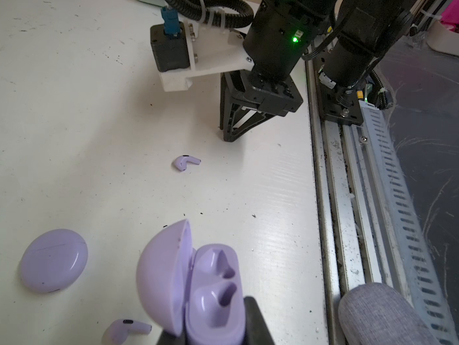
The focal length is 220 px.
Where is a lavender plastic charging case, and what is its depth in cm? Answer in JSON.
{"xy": [187, 280], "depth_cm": 8.3}
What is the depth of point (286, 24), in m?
0.183
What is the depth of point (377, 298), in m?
0.195
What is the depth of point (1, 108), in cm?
27.9
